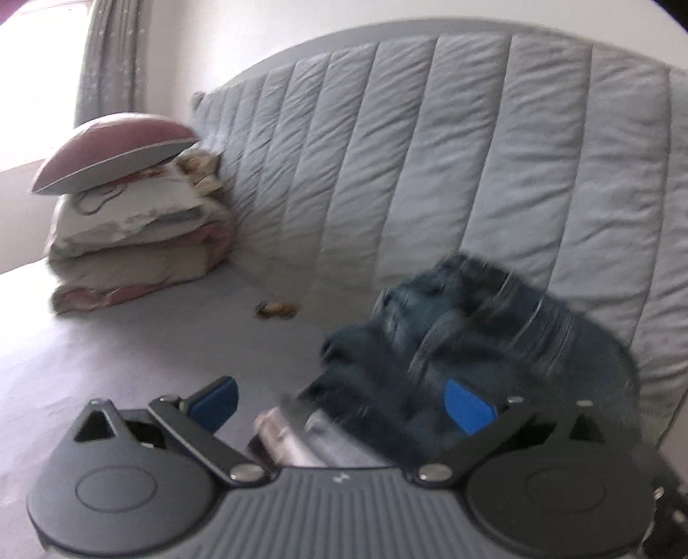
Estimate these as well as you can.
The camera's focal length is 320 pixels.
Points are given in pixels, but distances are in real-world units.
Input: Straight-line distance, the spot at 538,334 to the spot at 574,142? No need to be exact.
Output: ~299 mm
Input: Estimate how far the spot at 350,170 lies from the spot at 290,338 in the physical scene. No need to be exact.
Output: ~331 mm
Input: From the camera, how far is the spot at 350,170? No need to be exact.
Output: ~563 mm
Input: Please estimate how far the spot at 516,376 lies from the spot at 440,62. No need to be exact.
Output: ~520 mm
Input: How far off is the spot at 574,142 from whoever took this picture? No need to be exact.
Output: ~304 mm
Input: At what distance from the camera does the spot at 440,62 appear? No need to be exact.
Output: ~417 mm
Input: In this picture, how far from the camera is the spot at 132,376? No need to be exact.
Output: ~443 mm
